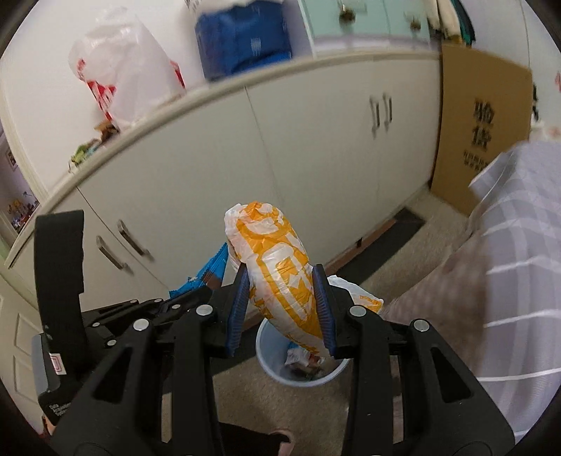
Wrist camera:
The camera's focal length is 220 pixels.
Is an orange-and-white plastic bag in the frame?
yes
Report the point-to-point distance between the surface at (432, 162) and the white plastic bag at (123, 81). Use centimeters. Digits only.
131.9
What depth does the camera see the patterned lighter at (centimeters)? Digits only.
not in view
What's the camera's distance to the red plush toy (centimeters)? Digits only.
not in frame
